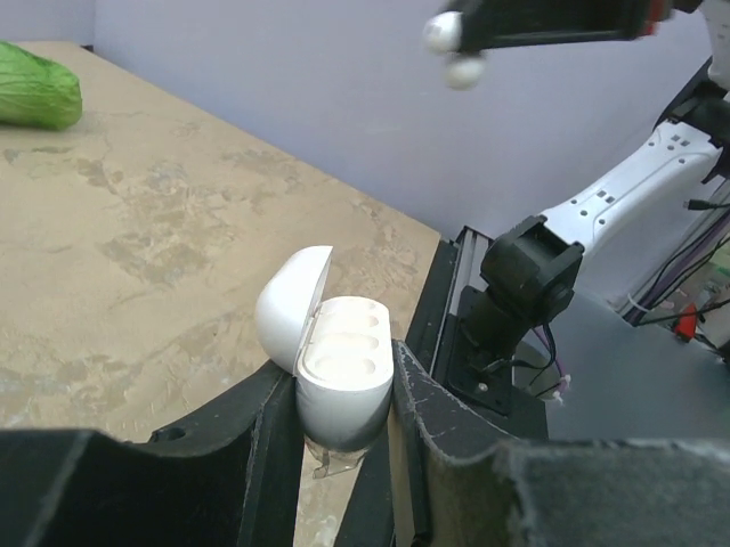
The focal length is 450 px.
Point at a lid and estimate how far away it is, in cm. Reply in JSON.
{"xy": [288, 302], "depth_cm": 10.7}
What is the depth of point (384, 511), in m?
0.32
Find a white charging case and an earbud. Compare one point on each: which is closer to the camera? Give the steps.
White charging case: pixel (331, 342), depth ≈ 11.4 cm
Earbud: pixel (441, 33), depth ≈ 16.3 cm
Depths: 11.4 < 16.3
Closer to the camera: white charging case
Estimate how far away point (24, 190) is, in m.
0.42
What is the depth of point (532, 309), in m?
0.42
